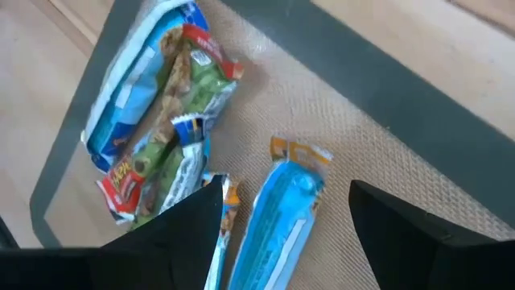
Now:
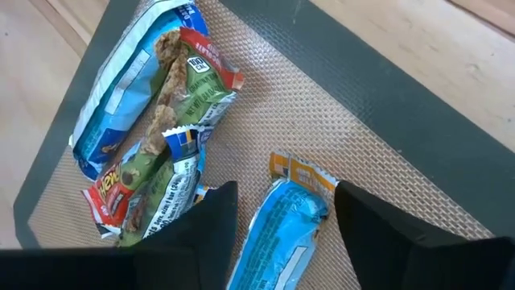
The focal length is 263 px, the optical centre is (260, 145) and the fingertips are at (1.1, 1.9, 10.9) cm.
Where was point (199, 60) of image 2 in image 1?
[201, 54]
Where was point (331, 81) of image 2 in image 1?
[325, 69]
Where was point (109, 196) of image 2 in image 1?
[122, 184]
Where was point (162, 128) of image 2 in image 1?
[170, 117]
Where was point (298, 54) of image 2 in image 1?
[294, 45]
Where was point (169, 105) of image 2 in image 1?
[175, 96]
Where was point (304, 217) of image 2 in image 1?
[303, 191]
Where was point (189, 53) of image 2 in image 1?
[192, 48]
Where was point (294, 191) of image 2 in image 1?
[293, 170]
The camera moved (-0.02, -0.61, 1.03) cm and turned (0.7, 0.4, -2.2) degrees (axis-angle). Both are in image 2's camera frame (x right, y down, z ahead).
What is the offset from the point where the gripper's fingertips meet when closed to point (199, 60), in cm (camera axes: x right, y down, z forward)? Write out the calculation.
In image 1: (201, 54)
Lens distortion: small
Without the rotation = (201, 54) rotated by (-0.7, -0.4, 2.2) degrees = (203, 55)
Parallax in y = 55 - 60 = -5 px, too small to triangulate
Depth ~ 12.5 cm
Right of the camera = (x - centre x) * depth / focal length = (199 - 260) * 12.5 / 263 = -2.9 cm
Down from the camera = (y - centre y) * depth / focal length = (60 - 145) * 12.5 / 263 = -4.0 cm
Offset = (right, down, depth) - fingertips = (-2.9, -4.0, 12.5) - (1.1, 1.9, 10.9) = (-4.0, -5.9, 1.6) cm
Between the fingers? no
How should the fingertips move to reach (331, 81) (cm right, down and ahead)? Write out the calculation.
In image 1: (325, 69)
Lens distortion: small
Without the rotation = (325, 69) rotated by (-0.7, -0.4, 2.2) degrees = (326, 75)
Parallax in y = 75 - 81 = -6 px, too small to triangulate
Depth ~ 11.7 cm
Right of the camera = (x - centre x) * depth / focal length = (331 - 260) * 11.7 / 263 = 3.2 cm
Down from the camera = (y - centre y) * depth / focal length = (81 - 145) * 11.7 / 263 = -2.8 cm
Offset = (right, down, depth) - fingertips = (3.2, -2.8, 11.7) - (1.1, 1.9, 10.9) = (2.1, -4.7, 0.8) cm
Between the fingers? no
